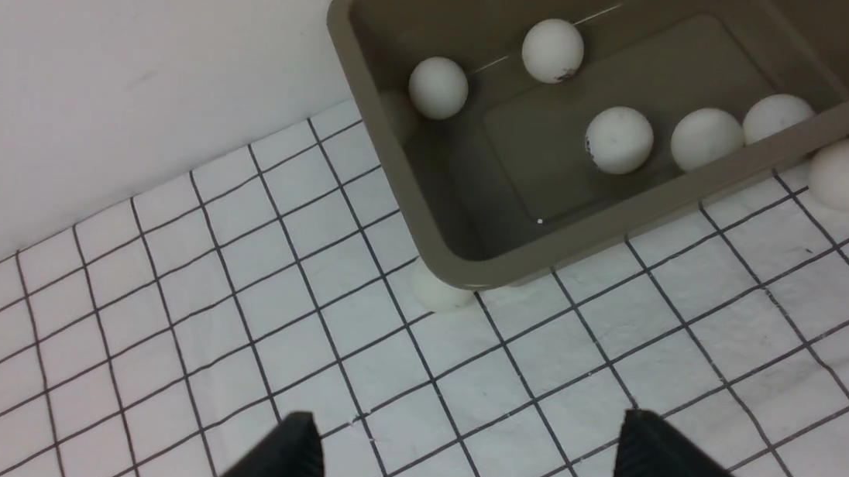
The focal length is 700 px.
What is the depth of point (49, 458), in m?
0.446
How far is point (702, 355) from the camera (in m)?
0.386
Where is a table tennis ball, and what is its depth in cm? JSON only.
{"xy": [554, 42], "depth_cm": 44.7}
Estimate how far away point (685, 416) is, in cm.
37.5
